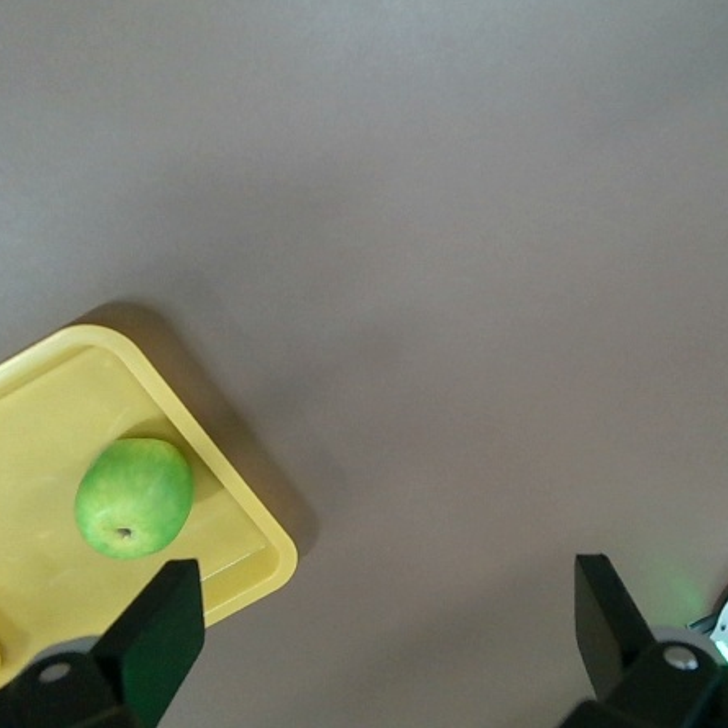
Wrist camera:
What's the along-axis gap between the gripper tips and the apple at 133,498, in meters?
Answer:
0.252m
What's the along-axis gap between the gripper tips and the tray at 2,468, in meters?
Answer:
0.297m
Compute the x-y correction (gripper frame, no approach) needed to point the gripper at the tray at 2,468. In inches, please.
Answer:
12.0in to the left; 2.8in down
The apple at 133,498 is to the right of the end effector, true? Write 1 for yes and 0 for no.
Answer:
0
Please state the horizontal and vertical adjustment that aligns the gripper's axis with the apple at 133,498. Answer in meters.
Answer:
0.186m to the left; 0.077m down
